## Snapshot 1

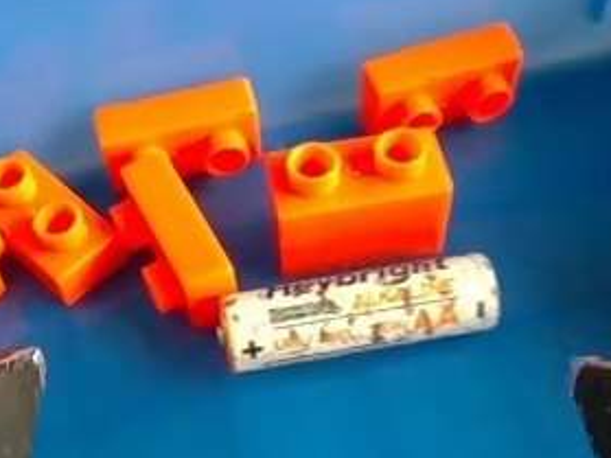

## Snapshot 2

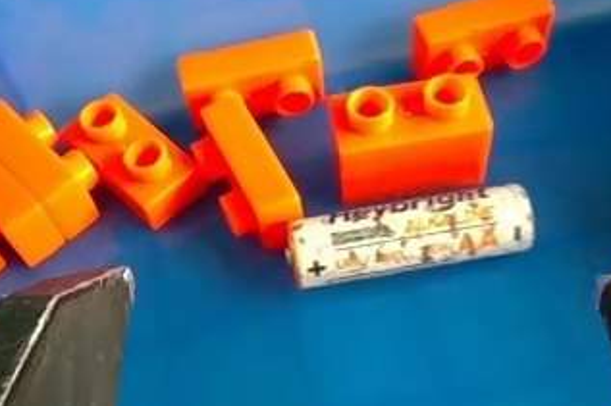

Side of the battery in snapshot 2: right.
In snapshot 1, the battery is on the right.
